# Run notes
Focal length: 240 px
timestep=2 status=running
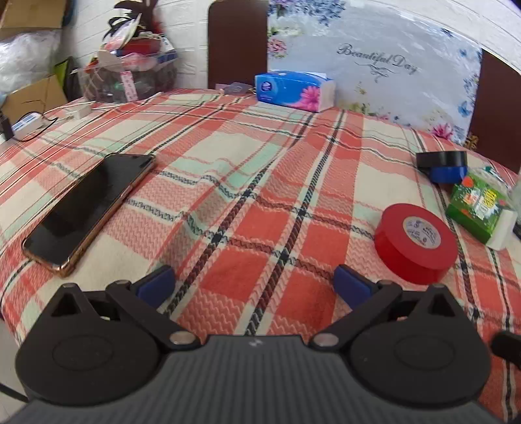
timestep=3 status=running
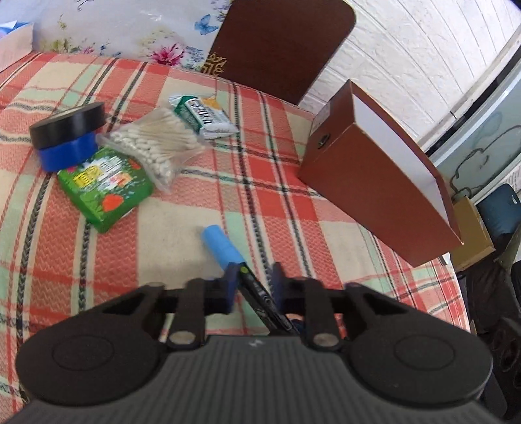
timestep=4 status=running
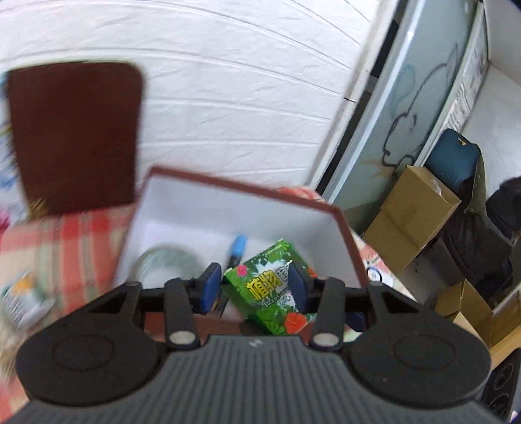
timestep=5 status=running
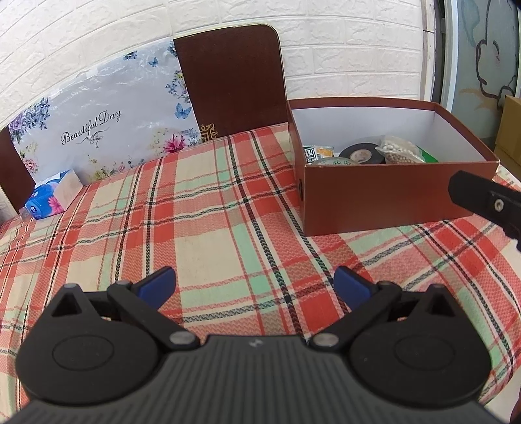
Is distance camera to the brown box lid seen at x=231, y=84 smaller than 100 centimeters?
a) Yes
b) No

a)

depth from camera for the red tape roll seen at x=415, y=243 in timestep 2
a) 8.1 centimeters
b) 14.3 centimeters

b)

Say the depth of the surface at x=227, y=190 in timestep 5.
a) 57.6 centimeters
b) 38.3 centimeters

b)

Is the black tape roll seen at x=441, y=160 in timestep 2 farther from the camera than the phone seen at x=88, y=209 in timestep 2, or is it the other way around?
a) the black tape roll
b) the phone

a)

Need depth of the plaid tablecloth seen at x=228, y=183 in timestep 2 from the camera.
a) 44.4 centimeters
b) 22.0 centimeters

b)

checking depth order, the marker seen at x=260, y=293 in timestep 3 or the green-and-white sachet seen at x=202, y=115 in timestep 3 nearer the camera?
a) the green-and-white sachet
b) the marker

b)

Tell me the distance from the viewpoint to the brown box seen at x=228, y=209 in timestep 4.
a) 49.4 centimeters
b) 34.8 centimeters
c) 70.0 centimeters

b)

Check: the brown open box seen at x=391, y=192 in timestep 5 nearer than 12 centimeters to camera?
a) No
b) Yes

a)

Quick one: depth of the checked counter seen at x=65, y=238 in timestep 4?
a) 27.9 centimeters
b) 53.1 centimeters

a)

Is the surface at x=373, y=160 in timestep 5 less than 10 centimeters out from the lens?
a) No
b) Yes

a)

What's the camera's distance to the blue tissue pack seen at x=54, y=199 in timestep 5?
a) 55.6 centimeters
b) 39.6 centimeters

b)

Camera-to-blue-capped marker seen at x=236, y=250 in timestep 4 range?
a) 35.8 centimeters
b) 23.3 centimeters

a)

